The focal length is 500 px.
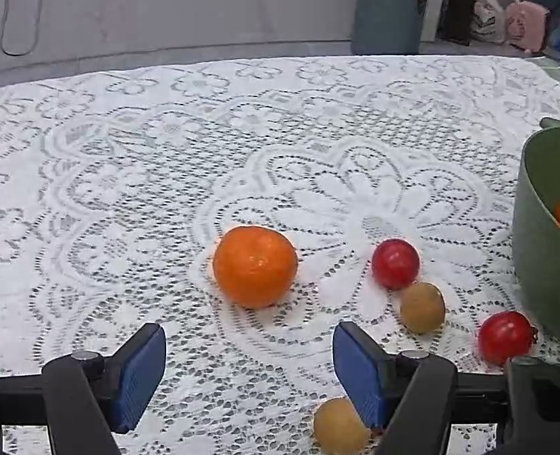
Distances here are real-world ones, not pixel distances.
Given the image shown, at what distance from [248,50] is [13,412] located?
175.1 cm

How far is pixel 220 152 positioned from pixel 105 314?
18.6 centimetres

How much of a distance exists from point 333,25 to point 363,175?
5.115 feet

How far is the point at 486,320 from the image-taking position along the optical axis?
0.956ft

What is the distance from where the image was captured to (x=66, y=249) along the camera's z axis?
1.005 feet

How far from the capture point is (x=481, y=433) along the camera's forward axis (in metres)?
0.228

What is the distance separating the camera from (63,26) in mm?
1464

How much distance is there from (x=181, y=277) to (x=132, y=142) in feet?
0.548

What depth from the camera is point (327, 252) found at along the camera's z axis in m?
0.327

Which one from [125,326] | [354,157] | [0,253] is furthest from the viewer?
[354,157]

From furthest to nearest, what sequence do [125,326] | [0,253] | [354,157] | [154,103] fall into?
[154,103]
[354,157]
[0,253]
[125,326]

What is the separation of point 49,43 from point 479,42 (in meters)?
1.781

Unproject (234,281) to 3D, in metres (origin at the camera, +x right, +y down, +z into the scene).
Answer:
(-0.024, 0.028, 0.265)

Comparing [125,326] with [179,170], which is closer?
[125,326]

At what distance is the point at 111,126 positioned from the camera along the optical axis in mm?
430

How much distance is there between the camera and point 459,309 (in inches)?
11.71

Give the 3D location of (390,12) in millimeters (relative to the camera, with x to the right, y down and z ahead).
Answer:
(388, -731, 1589)

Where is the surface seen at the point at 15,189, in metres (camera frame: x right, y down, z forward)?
(-0.202, -0.029, 0.349)

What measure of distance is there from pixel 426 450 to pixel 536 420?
20mm

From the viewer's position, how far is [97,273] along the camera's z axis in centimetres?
29.3

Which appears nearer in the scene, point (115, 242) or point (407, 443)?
point (407, 443)

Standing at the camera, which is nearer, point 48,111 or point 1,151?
point 1,151

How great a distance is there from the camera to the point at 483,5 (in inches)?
77.71
